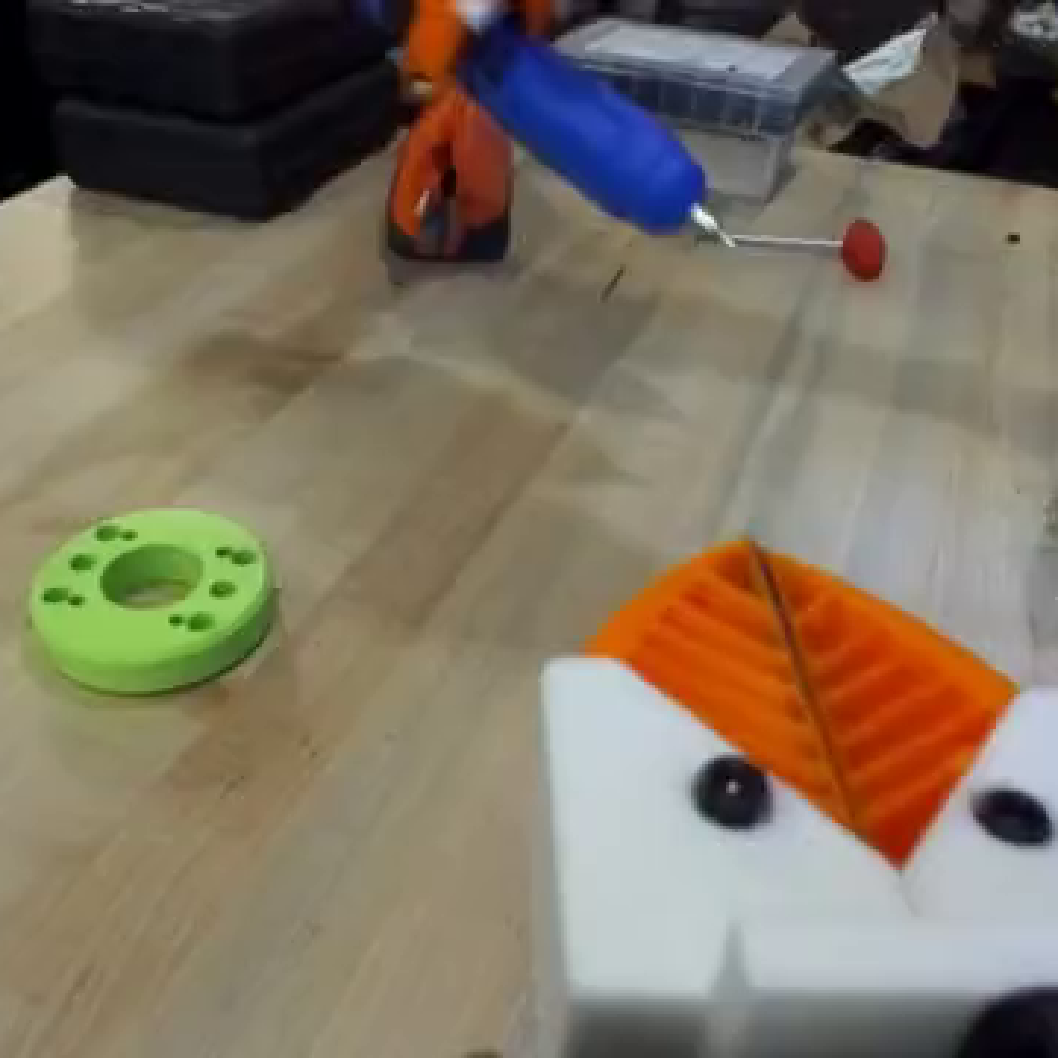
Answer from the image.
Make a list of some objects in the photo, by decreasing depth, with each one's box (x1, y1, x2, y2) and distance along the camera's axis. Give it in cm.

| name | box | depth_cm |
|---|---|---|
| clear plastic organizer box | [558, 18, 843, 200] | 76.3 |
| black plastic case | [56, 62, 397, 220] | 70.4 |
| red ball | [841, 220, 888, 282] | 70.0 |
| green plastic ring | [26, 508, 276, 694] | 42.1 |

